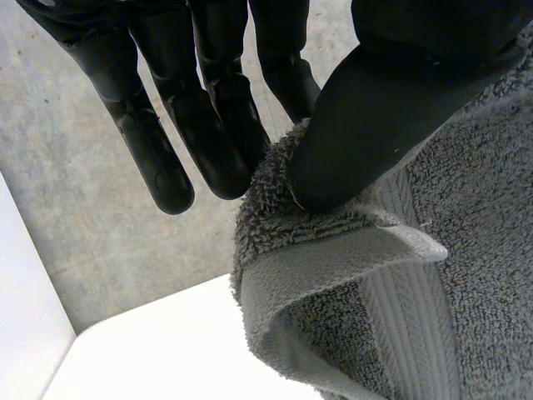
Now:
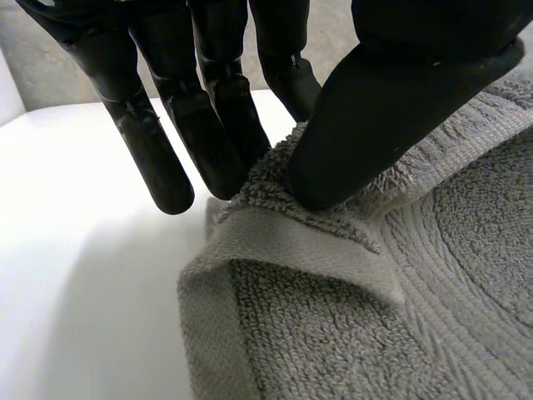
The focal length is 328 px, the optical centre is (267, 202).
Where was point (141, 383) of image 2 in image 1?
out of view
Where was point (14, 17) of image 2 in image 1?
[67, 274]
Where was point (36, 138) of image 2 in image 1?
[95, 365]
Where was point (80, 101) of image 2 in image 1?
[112, 314]
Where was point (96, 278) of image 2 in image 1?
out of view
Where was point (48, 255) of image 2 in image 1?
out of view
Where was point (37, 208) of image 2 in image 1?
out of view
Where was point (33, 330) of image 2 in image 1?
out of view
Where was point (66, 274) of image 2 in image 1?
out of view
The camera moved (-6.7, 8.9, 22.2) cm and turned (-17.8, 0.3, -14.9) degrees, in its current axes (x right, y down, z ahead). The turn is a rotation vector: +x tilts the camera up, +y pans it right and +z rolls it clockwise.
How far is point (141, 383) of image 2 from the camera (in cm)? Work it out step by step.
In image 1: out of view, so can't triangulate
Estimated depth ≈ 11.5 cm
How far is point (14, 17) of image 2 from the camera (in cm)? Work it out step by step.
In image 1: (67, 274)
Lens distortion: small
With the camera's turn undone = (67, 274) rotated by (17.8, -0.3, 14.9) degrees = (65, 118)
Disparity in y = 118 - 17 = 101 px
Pixels from centre = 118 - 202 = -84 px
Depth = (focal length · move down - pixels from centre · move ahead) / disparity = (328 · 8.9 - (-84) · 22.2) / 101 = (2919.2 - (-1864.8)) / 101 = 4784 / 101 = 47.4 cm
